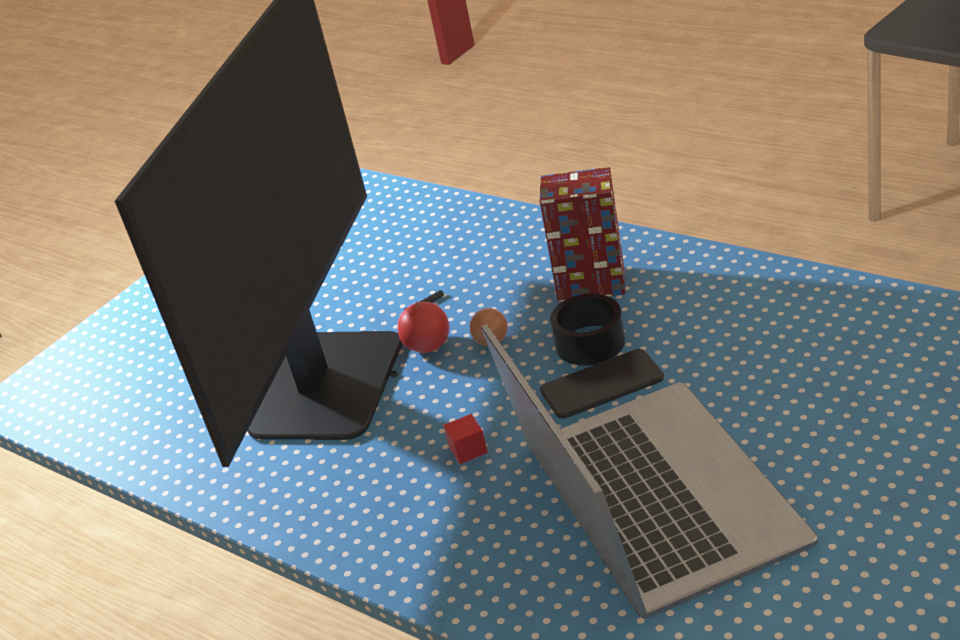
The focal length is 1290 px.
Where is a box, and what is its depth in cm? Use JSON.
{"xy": [582, 233], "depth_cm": 174.2}
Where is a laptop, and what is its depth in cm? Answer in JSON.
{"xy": [660, 492], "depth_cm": 145.8}
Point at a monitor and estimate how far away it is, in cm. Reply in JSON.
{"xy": [260, 242], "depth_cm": 155.1}
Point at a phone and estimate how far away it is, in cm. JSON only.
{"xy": [601, 383], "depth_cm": 163.9}
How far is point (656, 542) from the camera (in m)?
1.399
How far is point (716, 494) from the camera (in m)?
1.441
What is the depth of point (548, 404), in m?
1.638
